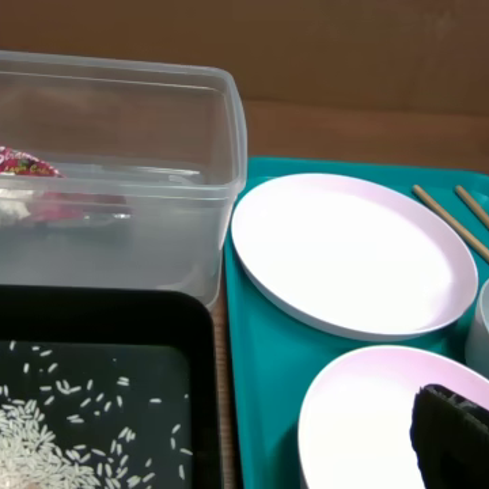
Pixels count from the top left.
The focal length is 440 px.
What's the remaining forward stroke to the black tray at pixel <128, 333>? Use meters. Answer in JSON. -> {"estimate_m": 0.148}
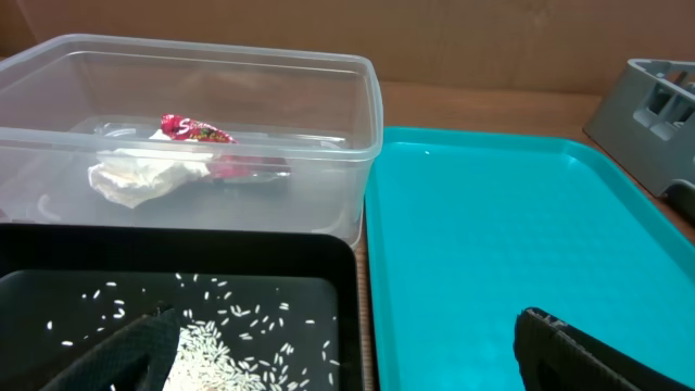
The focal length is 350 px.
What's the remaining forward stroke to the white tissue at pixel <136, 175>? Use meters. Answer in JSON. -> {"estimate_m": 0.172}
